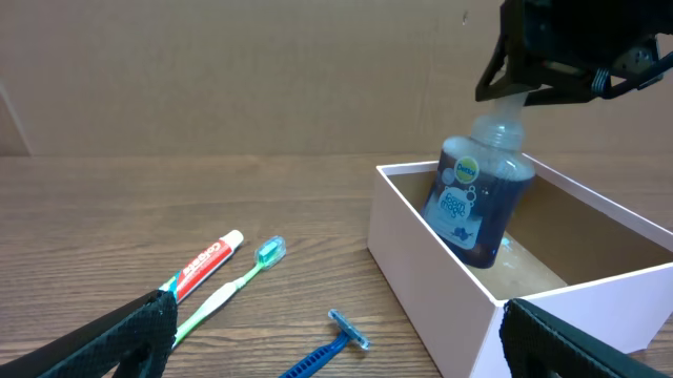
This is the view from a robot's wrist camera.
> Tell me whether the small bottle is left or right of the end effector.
right
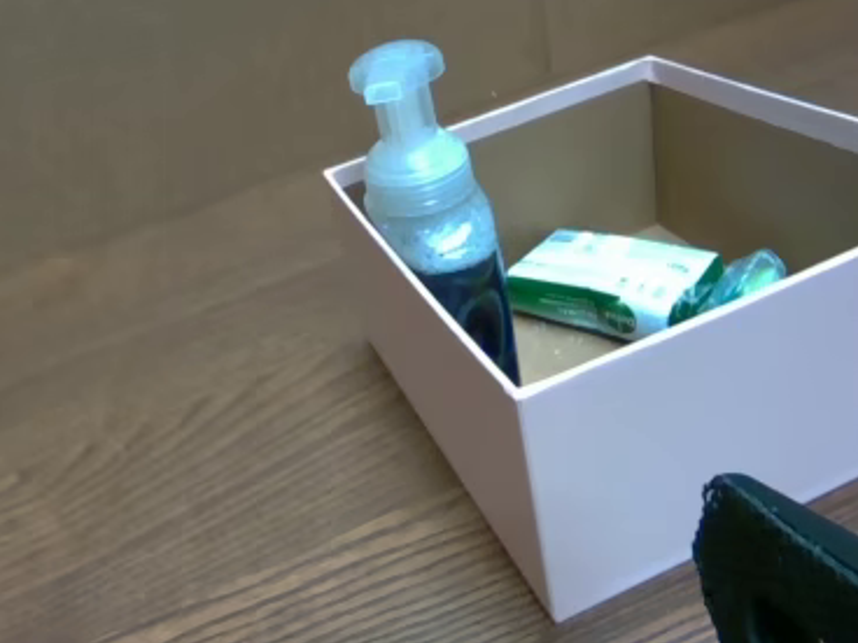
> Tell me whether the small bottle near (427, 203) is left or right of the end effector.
right
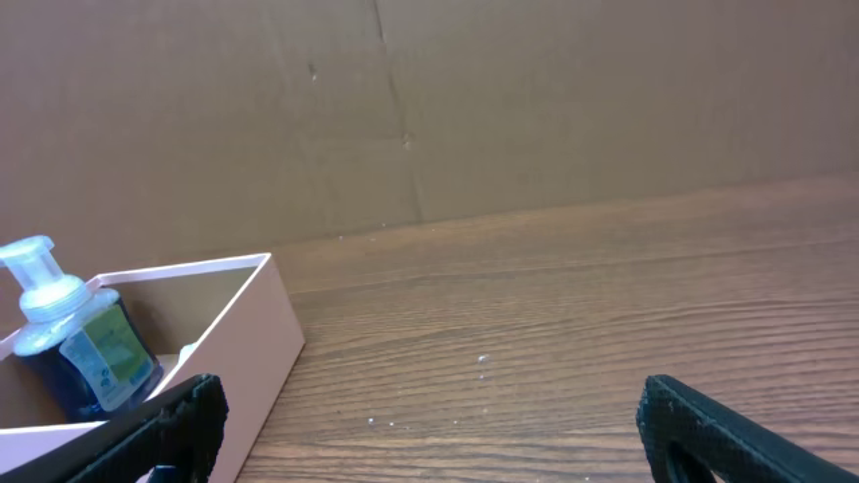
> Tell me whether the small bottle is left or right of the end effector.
left
